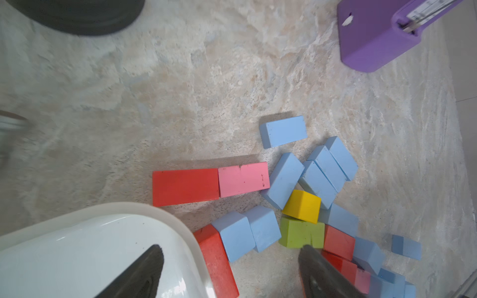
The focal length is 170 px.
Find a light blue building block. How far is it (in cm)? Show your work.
Location: (285, 175)
Endpoints: (270, 203), (296, 157)
Size in pixels = √((296 - 270)² + (203 - 157)²) = 53 px
Real size ≈ 6.0 cm
Distance = focal length × real size / size in pixels = 170 × 6.0 / 53 = 19.2 cm
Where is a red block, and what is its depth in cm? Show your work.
Location: (207, 236)
Endpoints: (207, 267), (227, 259)
Size in pixels = √((227 - 207)² + (267 - 259)²) = 22 px
Real size ≈ 1.8 cm
Distance = focal length × real size / size in pixels = 170 × 1.8 / 22 = 13.9 cm
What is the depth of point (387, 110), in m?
0.312
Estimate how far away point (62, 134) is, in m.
0.129
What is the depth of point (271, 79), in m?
0.211
